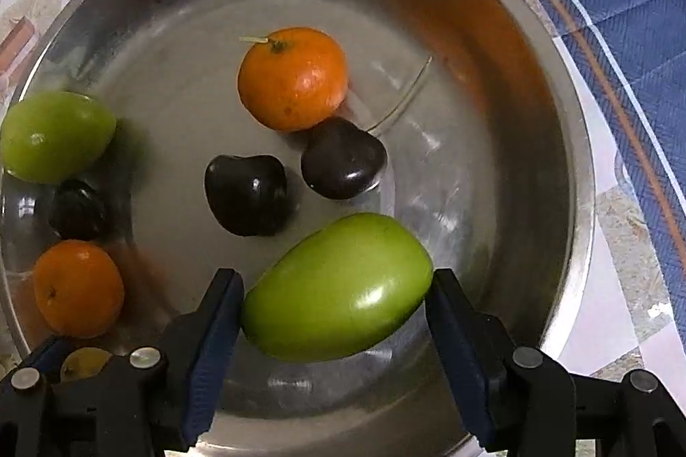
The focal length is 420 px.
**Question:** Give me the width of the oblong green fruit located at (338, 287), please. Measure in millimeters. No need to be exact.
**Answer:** 34 mm

